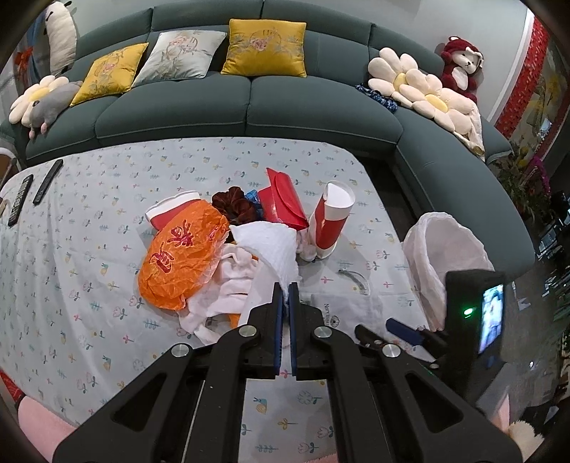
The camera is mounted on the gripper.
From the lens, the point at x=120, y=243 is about 10.1 in away.
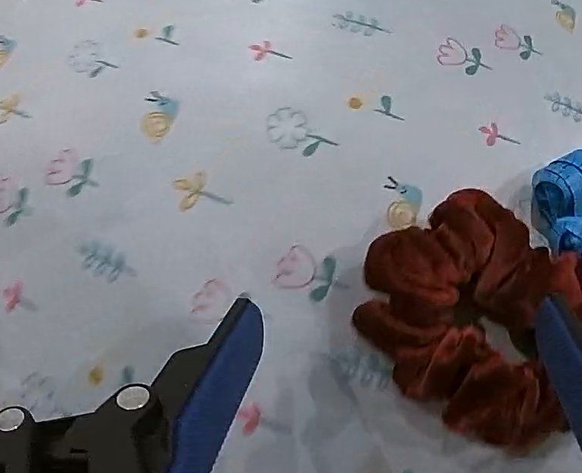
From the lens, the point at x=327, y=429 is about 5.6 in away.
